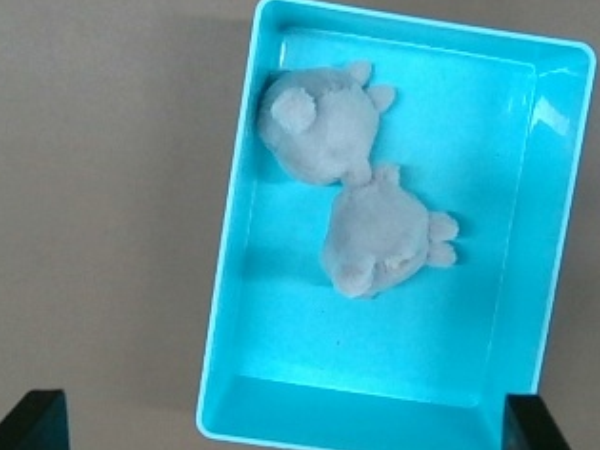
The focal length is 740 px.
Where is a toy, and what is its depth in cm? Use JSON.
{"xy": [383, 235], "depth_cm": 55.0}
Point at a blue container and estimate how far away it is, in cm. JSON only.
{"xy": [399, 376], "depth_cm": 63.7}
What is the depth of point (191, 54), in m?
0.612
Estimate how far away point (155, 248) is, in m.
0.623
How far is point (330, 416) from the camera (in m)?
0.586
